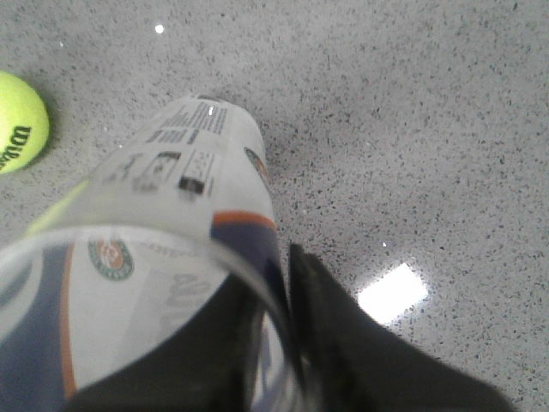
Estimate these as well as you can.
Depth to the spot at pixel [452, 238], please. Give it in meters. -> 0.282
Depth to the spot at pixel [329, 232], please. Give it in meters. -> 0.286
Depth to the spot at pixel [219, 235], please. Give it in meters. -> 0.106
